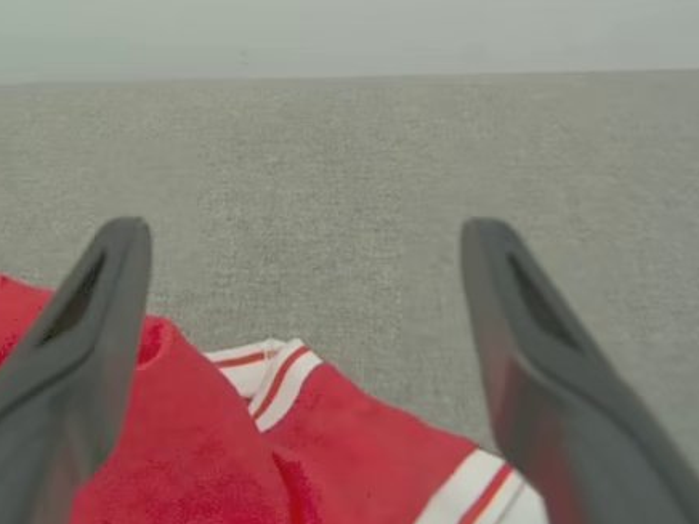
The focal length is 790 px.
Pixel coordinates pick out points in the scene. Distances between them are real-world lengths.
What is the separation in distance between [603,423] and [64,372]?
55 millimetres

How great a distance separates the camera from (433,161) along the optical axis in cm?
40.6

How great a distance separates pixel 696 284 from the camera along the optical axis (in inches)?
13.16

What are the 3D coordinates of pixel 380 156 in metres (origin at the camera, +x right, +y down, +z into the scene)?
(0.016, -0.056, 0.409)

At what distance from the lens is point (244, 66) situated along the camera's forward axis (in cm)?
67.7

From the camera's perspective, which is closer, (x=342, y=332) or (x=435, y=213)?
(x=342, y=332)

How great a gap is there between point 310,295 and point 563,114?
0.682 feet

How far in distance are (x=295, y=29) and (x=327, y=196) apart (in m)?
0.325

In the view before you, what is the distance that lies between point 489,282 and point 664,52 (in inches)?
25.09

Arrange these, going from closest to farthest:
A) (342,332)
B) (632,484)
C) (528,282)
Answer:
(632,484) → (528,282) → (342,332)

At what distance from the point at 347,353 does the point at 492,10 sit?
1.424 feet

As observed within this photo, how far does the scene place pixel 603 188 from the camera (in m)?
0.386

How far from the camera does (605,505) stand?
7.6 cm

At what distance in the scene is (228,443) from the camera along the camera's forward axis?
0.703ft

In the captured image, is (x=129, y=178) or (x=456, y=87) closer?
(x=129, y=178)

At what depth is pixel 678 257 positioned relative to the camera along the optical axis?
34.7 centimetres

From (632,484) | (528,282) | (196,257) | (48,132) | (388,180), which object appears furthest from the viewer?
(48,132)

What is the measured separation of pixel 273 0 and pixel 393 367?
17.16 inches

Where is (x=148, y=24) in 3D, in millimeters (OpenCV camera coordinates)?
(-174, -206, 654)

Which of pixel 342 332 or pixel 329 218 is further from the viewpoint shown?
pixel 329 218

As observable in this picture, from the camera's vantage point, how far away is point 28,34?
2.172 ft

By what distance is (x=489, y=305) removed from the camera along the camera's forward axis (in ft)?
0.323

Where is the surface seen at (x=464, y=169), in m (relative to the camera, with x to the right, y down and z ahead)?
(0.058, -0.048, 0.400)
